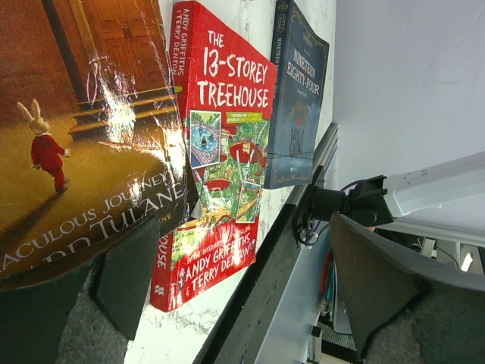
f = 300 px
Prompt: Would a 5 cm advance of the TCP along its approach vector fall short of the cover at (224, 80)?
A: Yes
B: No
Response: A

Prompt: Need the left-right offset of the cover at (224, 80) wrt the fingertips.
Response: 1.4 cm to the left

